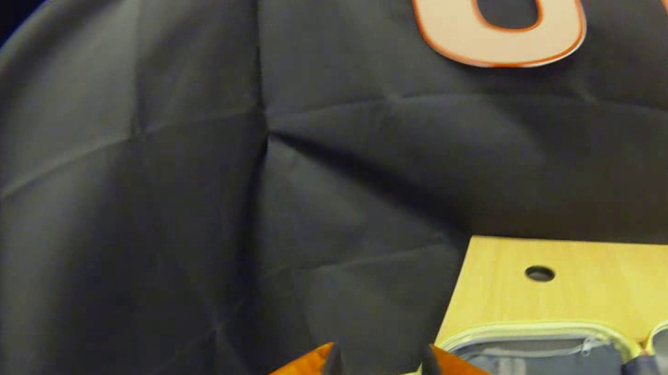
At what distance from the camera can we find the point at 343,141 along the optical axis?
0.585m

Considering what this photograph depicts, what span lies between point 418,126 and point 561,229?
35.9 cm

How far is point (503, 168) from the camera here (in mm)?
468

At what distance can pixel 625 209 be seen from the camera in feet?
1.147

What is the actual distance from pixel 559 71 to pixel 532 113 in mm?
105

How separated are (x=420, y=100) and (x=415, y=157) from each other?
4.92 inches

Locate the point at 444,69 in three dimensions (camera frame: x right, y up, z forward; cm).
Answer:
(18.3, 24.4, 46.2)

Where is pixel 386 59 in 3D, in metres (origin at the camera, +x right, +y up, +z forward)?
(0.087, 0.276, 0.506)

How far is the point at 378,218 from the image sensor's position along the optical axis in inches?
24.16

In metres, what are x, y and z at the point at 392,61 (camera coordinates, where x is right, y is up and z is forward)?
(0.098, 0.270, 0.501)

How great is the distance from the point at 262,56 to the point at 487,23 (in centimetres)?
46.1

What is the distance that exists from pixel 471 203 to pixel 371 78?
0.334 meters

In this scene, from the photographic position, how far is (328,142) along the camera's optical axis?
1.945 ft

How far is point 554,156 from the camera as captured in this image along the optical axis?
409mm

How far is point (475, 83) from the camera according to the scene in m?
0.443

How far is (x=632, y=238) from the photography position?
1.157 feet

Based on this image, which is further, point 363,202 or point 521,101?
point 363,202

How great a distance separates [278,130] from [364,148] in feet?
0.620

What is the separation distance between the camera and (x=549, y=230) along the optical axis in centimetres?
45.6

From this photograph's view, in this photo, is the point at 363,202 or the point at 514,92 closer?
the point at 514,92
